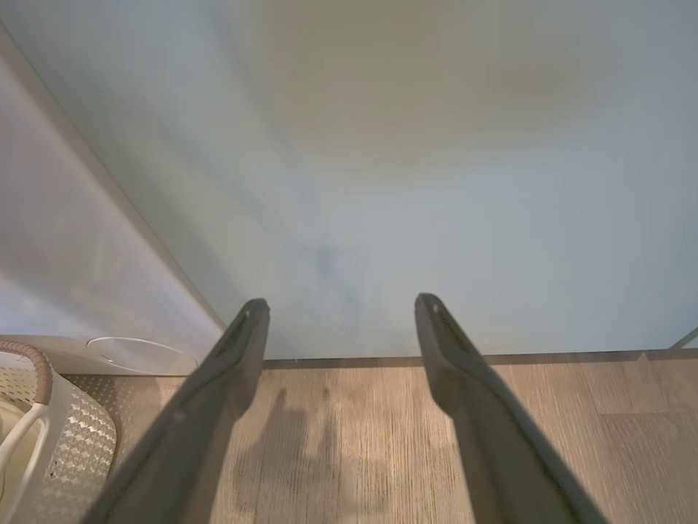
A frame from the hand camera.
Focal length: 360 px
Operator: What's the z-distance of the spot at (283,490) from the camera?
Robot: It's about 36.8 cm away.
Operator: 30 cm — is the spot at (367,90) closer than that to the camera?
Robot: yes
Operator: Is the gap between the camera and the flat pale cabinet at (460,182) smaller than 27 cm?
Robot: yes
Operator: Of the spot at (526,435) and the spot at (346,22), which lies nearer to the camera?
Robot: The spot at (526,435) is closer.
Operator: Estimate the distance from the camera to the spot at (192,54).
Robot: The camera is 12.6 cm from the spot at (192,54).
